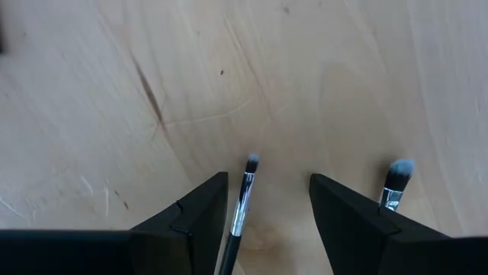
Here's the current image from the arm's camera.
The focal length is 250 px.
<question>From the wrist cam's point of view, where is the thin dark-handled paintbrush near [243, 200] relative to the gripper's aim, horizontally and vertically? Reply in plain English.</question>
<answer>Roughly 1.1 cm to the left and 0.8 cm down.</answer>
